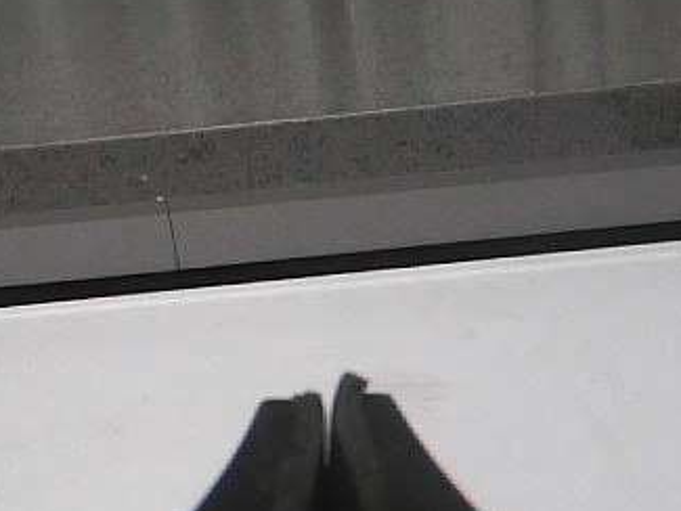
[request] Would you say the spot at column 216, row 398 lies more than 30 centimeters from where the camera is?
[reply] Yep.
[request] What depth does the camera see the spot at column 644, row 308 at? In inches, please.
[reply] 20.6 inches or so.
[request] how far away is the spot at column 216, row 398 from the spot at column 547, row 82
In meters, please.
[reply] I'd say 0.250 meters.
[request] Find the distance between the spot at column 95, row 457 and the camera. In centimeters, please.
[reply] About 45.3 centimeters.
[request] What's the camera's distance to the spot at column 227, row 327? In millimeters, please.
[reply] Maybe 549 millimeters.
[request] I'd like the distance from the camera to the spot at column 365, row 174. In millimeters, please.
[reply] Maybe 564 millimeters.
